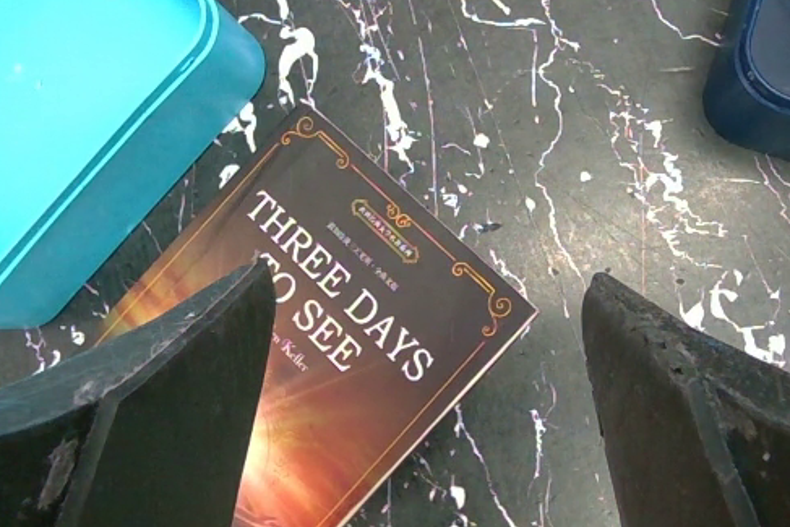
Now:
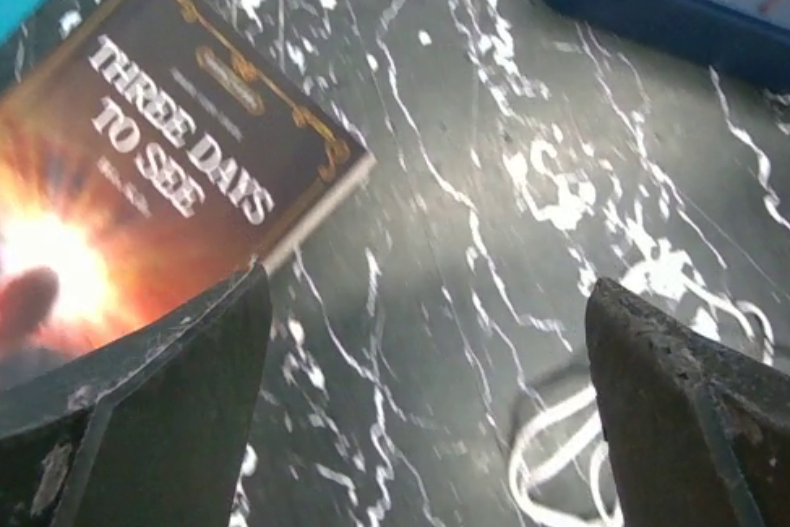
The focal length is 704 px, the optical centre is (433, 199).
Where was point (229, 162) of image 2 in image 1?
[386, 316]
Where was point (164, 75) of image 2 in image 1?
[320, 226]
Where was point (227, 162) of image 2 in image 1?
[384, 316]
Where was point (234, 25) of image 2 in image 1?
[387, 171]
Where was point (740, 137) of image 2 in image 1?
out of view
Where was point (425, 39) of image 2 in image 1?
[586, 177]
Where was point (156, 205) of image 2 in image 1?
[313, 360]
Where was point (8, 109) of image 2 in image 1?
[172, 262]
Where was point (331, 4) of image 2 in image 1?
[485, 143]
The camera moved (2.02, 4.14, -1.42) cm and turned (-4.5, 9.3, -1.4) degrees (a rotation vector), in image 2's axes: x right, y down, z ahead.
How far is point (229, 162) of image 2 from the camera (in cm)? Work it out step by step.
Match in image 1: (386, 316)
Lens distortion: small
With the camera's turn undone = (386, 316) rotated by (4.5, -9.3, 1.4) degrees = (268, 259)
Shift in y = 259 - 162 = 97 px
Pixels from centre = 259 - 199 = 60 px
Depth = (focal length * move down - pixels from centre * move ahead) / shift = (704 * 4.14 - 60 * (-1.42)) / 97 = (2914.56 - (-85.2)) / 97 = 2999.76 / 97 = 30.9 cm
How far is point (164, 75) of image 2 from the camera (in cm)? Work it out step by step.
Match in image 1: (320, 226)
Lens distortion: small
With the camera's turn undone = (320, 226) rotated by (4.5, -9.3, 1.4) degrees = (198, 166)
Shift in y = 166 - 75 = 91 px
Pixels from centre = 166 - 199 = -33 px
Depth = (focal length * move down - pixels from centre * move ahead) / shift = (704 * 4.14 - (-33) * (-1.42)) / 91 = (2914.56 - 46.86) / 91 = 2867.7 / 91 = 31.5 cm
